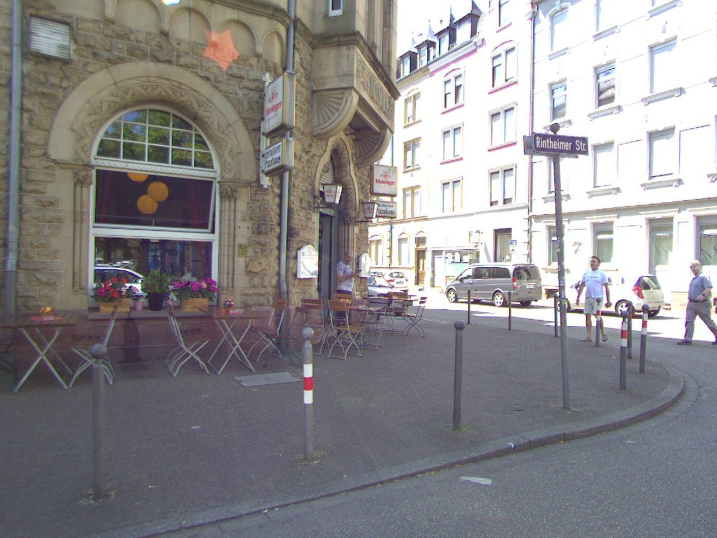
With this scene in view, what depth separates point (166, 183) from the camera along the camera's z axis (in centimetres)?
1220

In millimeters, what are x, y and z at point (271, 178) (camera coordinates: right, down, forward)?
(-1415, -1406, 8096)

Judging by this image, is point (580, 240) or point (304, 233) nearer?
point (304, 233)

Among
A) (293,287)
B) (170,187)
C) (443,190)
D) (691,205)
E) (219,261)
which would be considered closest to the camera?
(219,261)

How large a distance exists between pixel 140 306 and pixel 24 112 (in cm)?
288

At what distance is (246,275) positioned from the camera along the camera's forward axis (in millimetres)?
7871

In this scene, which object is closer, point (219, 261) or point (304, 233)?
point (219, 261)

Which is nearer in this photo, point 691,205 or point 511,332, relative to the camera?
point 511,332

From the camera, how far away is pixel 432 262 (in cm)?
3471

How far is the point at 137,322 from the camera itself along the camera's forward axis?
276 inches

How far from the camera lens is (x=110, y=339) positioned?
685cm

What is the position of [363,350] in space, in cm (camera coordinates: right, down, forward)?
(9, 131, 843)

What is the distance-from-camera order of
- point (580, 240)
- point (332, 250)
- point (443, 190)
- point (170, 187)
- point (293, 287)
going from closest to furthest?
1. point (293, 287)
2. point (332, 250)
3. point (170, 187)
4. point (580, 240)
5. point (443, 190)

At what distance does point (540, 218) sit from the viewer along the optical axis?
26.5 metres

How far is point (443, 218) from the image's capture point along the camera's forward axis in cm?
3342

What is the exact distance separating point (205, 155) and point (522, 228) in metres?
22.5

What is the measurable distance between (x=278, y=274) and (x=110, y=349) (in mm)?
2710

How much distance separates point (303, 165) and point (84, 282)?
391 cm

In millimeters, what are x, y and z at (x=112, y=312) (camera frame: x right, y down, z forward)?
(-3018, 507, 6084)

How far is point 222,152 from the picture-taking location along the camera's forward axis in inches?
299

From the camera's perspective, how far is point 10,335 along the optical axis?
622cm

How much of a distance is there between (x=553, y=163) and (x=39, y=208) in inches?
249

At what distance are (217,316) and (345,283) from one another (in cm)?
389
